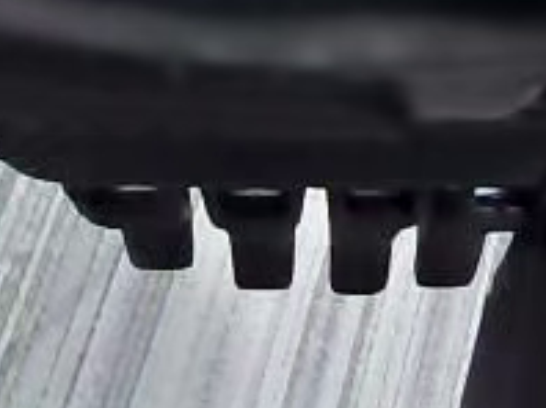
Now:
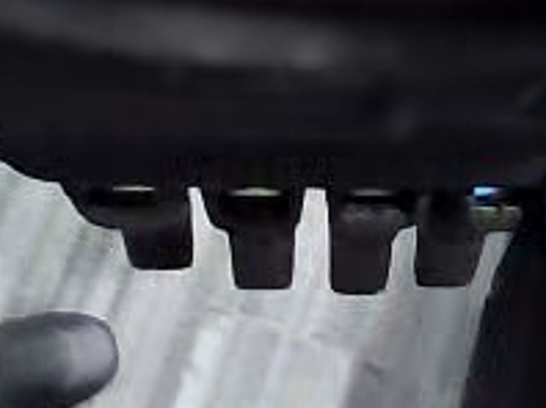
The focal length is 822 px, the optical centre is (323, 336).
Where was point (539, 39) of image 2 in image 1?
on the gripper
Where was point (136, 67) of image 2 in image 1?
on the gripper
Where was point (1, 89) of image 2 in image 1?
on the gripper
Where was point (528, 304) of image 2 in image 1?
on the gripper
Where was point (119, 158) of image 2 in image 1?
on the gripper
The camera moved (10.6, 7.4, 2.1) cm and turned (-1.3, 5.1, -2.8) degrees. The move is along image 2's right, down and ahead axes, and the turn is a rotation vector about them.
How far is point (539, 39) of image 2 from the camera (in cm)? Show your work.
In image 1: it moves with the camera, so can't triangulate
Depth by eye ≈ 4.9 cm
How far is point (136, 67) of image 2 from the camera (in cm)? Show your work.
In image 1: it moves with the camera, so can't triangulate
Depth by eye ≈ 5.6 cm
